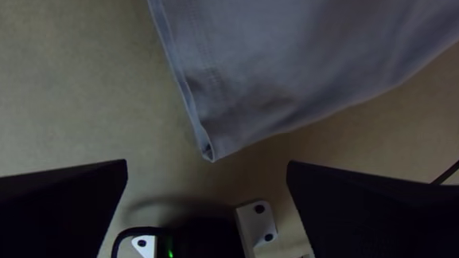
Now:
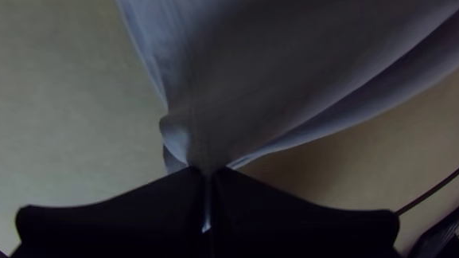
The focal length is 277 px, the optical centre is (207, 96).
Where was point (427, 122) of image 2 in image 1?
[419, 103]
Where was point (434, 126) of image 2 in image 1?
[426, 109]
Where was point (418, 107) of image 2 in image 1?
[408, 86]
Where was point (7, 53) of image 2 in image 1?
[23, 2]
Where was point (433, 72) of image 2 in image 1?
[417, 46]
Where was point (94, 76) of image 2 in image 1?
[103, 26]
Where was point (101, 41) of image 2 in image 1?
out of view
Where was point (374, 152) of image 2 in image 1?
[369, 131]
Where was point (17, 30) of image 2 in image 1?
out of view
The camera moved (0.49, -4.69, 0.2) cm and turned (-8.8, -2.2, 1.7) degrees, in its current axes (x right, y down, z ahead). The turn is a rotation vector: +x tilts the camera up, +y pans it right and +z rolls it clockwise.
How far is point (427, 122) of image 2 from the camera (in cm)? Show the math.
Same point in image 1: (419, 103)
Lens distortion: too large to triangulate
Depth ≈ 16.7 cm
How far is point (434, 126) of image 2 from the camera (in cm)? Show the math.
Same point in image 1: (426, 109)
Lens distortion: too large to triangulate
Depth ≈ 17.1 cm
